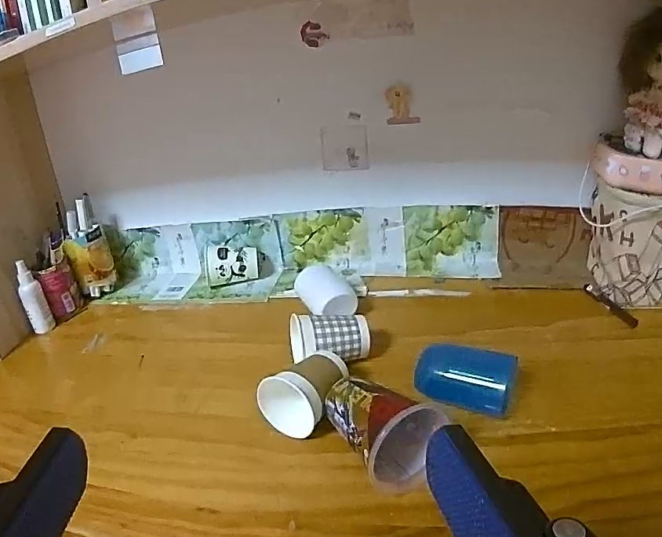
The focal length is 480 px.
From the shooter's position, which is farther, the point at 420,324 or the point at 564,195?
the point at 564,195

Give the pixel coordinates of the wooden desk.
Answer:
[173,451]

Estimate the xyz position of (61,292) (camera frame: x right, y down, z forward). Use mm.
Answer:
(-458, 38, 738)

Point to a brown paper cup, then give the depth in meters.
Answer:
(303,393), 0.445 meters

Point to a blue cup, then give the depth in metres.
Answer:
(467, 377), 0.461 metres

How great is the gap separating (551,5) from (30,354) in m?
0.955

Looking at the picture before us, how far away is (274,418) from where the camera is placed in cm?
48.2

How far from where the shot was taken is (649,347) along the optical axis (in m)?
0.525

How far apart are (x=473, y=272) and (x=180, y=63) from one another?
562 mm

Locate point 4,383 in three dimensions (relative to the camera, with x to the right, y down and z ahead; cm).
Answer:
(-48.4, 16.9, 59.0)

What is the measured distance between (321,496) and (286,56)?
1.920 ft

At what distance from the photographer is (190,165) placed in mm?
766

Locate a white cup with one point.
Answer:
[326, 289]

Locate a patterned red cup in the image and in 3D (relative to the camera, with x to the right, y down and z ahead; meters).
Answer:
[381,428], at (0.043, 0.128, 0.377)

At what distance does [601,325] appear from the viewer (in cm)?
58.2

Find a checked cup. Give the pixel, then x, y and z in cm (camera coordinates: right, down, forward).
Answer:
(330, 338), at (0.0, 7.8, 54.1)

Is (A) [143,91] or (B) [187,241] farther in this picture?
(B) [187,241]

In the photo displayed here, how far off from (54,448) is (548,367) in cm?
54.8

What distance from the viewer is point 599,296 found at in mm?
630

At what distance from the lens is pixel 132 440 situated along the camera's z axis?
1.579 feet

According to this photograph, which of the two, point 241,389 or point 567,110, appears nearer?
point 241,389

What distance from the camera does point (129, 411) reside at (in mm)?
526

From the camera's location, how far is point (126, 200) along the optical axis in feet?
2.663
